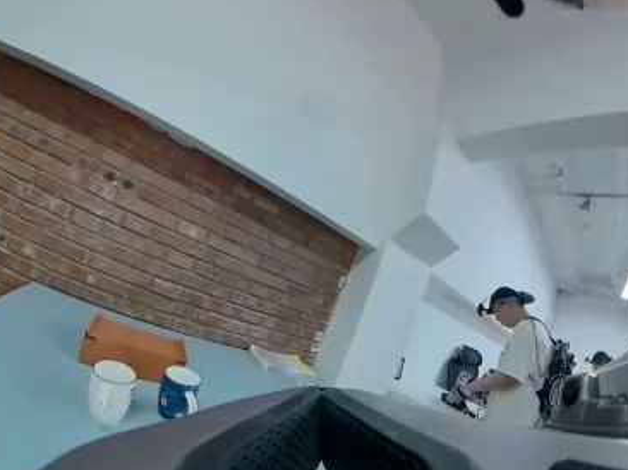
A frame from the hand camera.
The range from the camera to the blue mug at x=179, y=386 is 0.423 meters.
